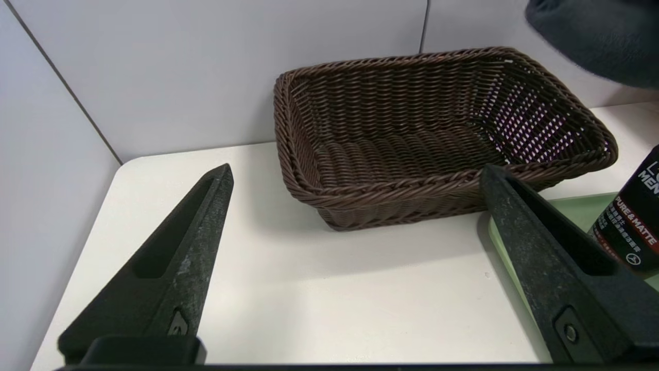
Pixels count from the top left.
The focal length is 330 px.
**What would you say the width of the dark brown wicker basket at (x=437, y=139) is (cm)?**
19.0

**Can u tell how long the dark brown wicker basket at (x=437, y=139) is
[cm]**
29.9

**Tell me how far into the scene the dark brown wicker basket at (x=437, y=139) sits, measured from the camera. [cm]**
43.2

